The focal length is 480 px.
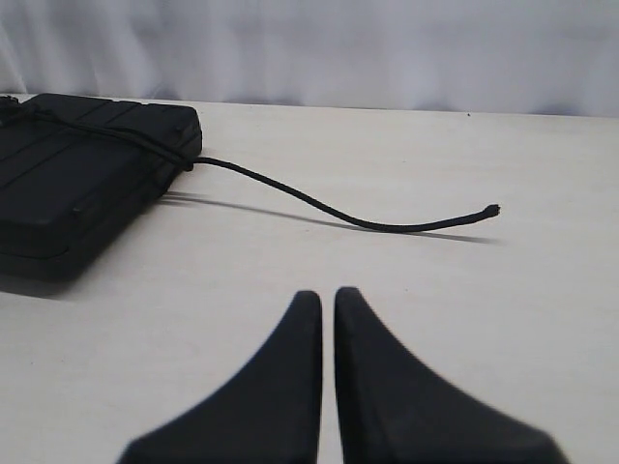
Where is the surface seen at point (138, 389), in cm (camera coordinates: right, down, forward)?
(-10.8, 11.3, 30.7)

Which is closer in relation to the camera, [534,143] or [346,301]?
[346,301]

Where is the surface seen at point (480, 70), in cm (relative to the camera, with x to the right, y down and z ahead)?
(23.6, -19.6, 65.9)

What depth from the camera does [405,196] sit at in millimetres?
502

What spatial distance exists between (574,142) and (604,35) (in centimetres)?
14.4

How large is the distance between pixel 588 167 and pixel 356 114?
300 mm

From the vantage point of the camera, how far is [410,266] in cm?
41.0

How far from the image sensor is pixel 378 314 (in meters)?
0.363

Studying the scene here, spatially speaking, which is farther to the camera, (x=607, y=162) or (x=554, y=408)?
(x=607, y=162)

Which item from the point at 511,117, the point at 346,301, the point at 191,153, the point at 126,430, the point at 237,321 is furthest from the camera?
the point at 511,117

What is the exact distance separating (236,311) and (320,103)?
0.430 m

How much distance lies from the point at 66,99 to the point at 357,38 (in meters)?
0.379

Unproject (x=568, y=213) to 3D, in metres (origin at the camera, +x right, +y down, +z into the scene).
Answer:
(0.258, 0.000, 0.478)

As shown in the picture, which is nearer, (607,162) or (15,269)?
(15,269)

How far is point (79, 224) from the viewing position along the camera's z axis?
37.0cm

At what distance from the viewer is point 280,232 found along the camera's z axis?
0.449m

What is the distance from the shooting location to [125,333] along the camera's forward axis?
34.5cm

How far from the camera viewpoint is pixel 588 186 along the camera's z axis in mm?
523

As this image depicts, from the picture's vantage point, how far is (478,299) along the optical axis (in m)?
0.377

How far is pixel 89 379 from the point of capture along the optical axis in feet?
1.028

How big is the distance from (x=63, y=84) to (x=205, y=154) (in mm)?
334

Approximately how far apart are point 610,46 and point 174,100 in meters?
0.613

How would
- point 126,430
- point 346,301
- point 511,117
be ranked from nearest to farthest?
point 346,301 → point 126,430 → point 511,117
